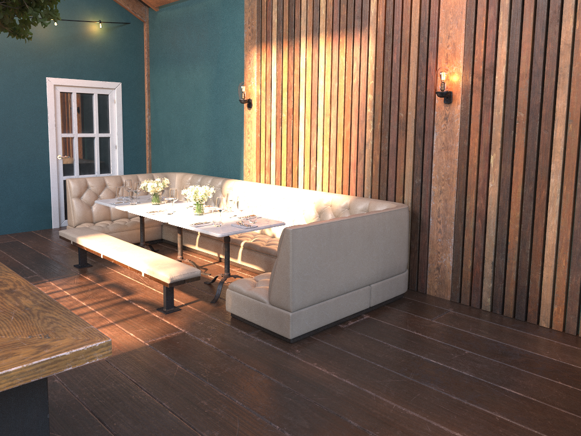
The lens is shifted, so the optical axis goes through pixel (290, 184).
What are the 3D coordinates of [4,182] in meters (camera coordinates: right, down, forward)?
(-3.97, -0.02, 6.96)

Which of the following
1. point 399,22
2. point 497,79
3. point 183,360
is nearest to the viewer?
point 183,360

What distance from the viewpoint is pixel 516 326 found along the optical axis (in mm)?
4030

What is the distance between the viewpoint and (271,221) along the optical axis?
477cm

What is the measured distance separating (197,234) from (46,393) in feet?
15.5

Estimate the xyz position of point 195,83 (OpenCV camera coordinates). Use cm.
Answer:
(-139, -148, 735)

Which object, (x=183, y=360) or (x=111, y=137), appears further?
(x=111, y=137)

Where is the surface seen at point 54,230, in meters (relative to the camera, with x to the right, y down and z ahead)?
(-3.43, 0.68, 7.31)

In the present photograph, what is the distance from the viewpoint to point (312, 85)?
5621 millimetres

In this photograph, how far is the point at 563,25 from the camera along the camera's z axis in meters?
3.77

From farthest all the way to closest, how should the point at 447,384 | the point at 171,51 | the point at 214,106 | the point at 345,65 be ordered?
the point at 171,51 > the point at 214,106 > the point at 345,65 > the point at 447,384

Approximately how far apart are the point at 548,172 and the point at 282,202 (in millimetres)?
2815

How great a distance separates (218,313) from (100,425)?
1.65 m

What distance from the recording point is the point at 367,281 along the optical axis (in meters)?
4.21

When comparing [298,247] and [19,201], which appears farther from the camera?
[19,201]

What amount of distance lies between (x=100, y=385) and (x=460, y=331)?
2.62 metres

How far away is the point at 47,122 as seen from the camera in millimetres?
7283

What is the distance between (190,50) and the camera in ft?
24.2

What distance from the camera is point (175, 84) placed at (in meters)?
7.74

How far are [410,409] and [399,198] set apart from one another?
2.40m

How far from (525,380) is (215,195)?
440cm

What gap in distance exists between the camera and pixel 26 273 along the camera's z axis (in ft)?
17.2

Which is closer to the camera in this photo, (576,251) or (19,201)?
(576,251)
